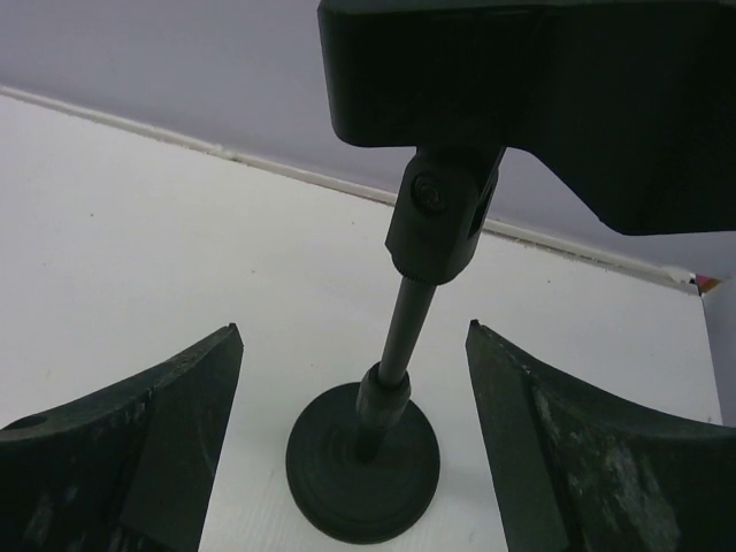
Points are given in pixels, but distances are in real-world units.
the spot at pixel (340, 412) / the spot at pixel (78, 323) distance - 0.226 m
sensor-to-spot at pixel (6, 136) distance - 0.474 m
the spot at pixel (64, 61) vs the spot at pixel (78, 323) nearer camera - The spot at pixel (78, 323)
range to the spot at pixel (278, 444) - 0.325 m
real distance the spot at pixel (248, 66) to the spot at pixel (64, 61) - 0.219 m
